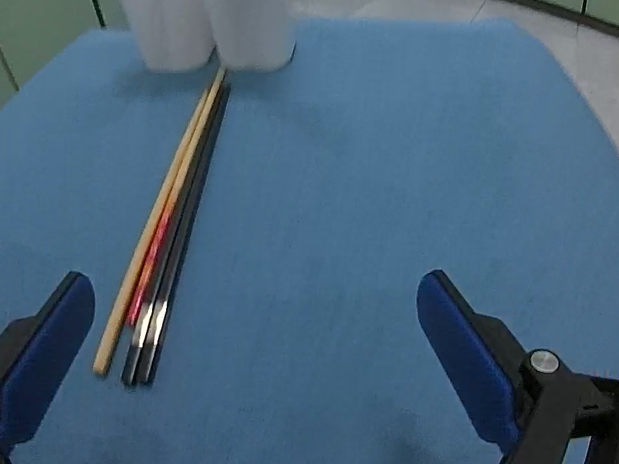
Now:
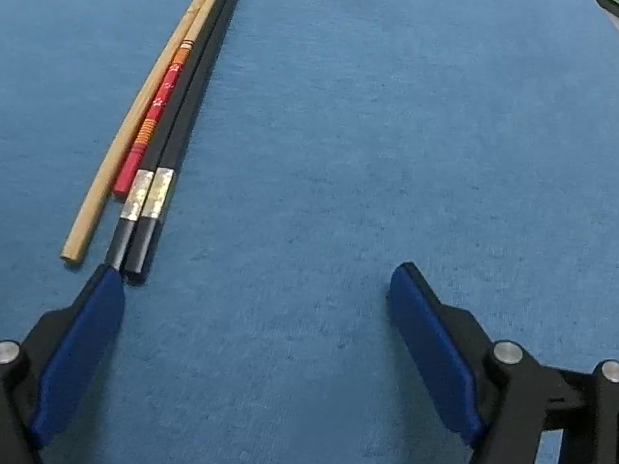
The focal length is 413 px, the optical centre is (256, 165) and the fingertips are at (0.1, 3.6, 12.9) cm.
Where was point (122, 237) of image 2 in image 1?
[133, 356]
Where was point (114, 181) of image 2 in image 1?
[126, 314]
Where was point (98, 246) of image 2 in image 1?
[117, 362]
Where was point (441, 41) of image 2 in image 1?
[404, 151]
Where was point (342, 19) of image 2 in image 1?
[314, 143]
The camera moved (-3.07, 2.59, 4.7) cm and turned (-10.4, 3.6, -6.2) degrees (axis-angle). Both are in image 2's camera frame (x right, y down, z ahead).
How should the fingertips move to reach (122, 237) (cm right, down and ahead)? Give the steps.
Same point in image 1: (133, 356)
Lens distortion: too large to triangulate
Depth ≈ 13.3 cm
Right of the camera ≈ -4.5 cm
Down from the camera ≈ 2.4 cm
From the fingertips = (right, down, depth) - fingertips = (-4.5, 2.4, 13.3) - (0.1, 3.6, 12.9) = (-4.6, -1.2, 0.4) cm
Is that point where the fingertips would close? maybe
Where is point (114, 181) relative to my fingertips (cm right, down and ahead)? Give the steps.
Same point in image 1: (126, 314)
Lens distortion: too large to triangulate
Depth ≈ 15.1 cm
Right of the camera ≈ -5.4 cm
Down from the camera ≈ 0.6 cm
From the fingertips = (right, down, depth) - fingertips = (-5.4, 0.6, 15.1) - (0.1, 3.6, 12.9) = (-5.5, -3.0, 2.2) cm
Is that point where the fingertips would close? no
